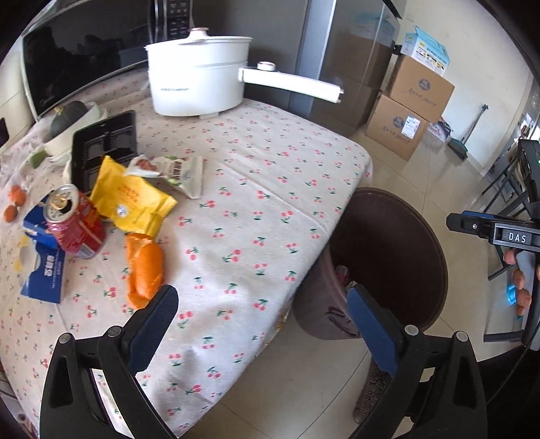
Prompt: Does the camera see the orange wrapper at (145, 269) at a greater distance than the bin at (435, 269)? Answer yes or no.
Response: No.

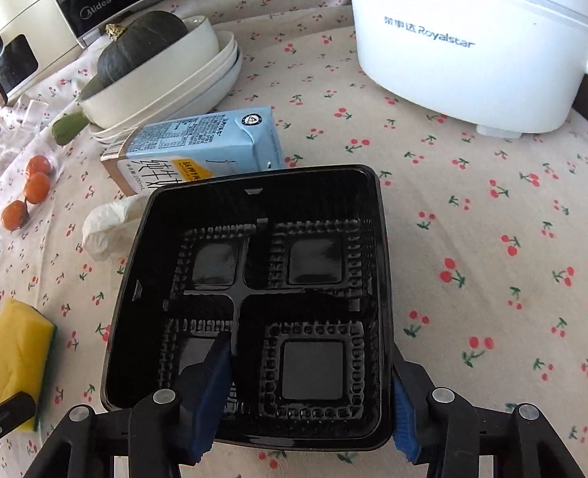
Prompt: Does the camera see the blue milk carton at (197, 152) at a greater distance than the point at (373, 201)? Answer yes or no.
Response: Yes.

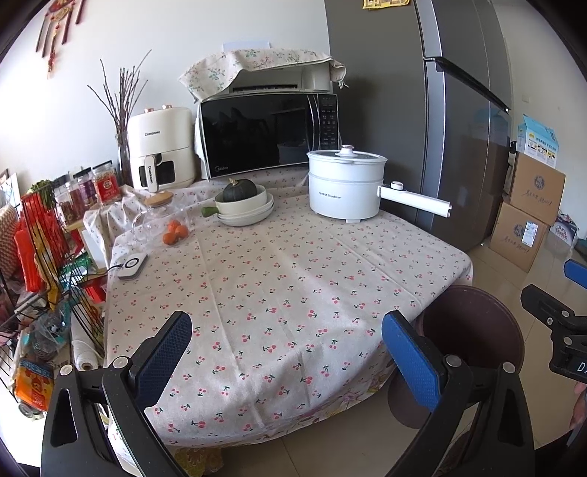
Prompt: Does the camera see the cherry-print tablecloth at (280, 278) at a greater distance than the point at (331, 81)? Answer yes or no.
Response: No.

